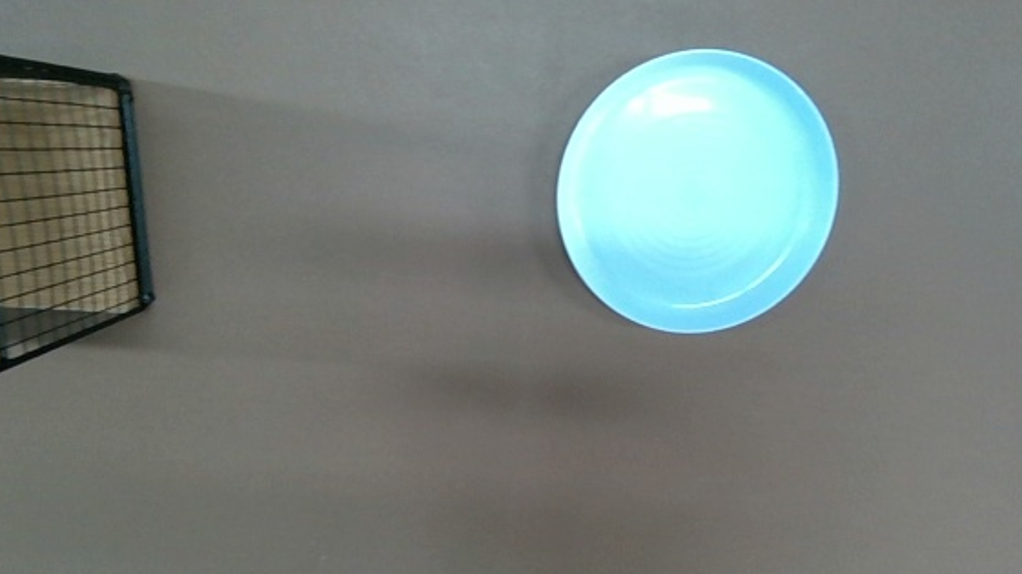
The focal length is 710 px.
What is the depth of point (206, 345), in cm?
51.9
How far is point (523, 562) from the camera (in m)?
0.570
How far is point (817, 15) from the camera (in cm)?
45.0
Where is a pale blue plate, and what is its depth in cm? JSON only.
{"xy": [698, 174], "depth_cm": 47.9}
